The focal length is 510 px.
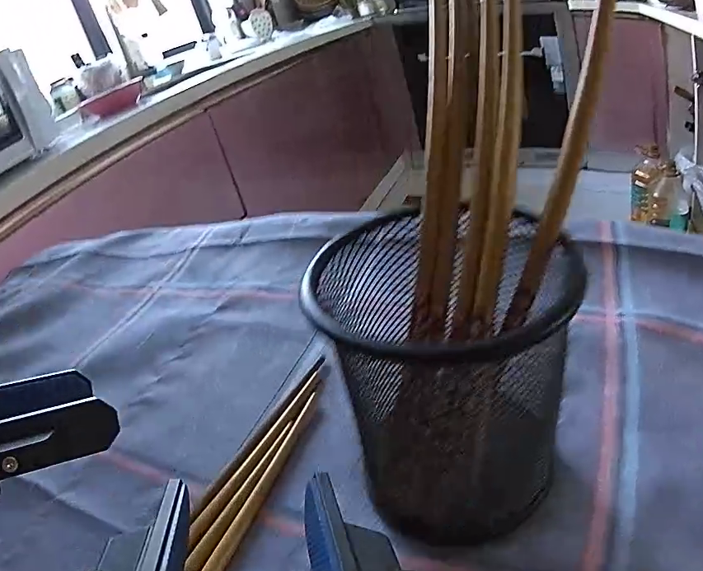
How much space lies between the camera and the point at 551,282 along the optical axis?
0.502 feet

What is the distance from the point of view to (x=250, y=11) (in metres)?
2.143

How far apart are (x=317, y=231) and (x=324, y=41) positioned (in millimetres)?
1576

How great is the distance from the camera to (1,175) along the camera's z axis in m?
0.823

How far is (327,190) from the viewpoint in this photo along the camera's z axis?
1748 millimetres

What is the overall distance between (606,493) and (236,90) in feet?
4.259

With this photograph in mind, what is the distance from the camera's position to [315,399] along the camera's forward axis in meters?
0.251

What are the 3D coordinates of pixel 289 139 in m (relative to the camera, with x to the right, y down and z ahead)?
(-0.174, -0.451, 1.510)

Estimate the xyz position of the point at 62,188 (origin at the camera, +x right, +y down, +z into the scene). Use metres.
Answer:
(-0.494, -0.190, 0.778)

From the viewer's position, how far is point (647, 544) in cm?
14.7

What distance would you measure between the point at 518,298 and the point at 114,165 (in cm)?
91.3

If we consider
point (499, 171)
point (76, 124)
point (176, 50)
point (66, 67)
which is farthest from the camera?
point (176, 50)

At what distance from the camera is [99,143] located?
85.2 cm

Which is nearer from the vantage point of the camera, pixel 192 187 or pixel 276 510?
pixel 276 510

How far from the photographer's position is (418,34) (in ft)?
6.920

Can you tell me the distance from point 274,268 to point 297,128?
1.285 m

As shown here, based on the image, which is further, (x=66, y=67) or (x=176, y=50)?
(x=176, y=50)

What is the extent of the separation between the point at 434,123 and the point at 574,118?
0.057m

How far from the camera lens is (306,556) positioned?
176 mm

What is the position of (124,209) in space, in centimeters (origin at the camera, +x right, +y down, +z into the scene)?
(-43.4, -16.0, 91.2)

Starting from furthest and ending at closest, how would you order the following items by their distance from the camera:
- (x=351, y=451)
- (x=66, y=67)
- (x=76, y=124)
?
(x=66, y=67), (x=76, y=124), (x=351, y=451)

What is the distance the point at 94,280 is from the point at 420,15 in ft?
6.939

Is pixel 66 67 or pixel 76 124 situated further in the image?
pixel 66 67
